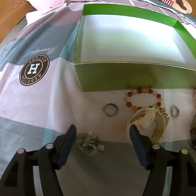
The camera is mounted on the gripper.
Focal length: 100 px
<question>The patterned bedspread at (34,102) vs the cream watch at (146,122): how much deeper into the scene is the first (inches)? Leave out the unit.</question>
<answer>2.1</answer>
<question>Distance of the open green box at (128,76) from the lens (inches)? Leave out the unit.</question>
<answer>5.0</answer>
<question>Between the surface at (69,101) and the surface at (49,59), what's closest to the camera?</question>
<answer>surface at (69,101)</answer>
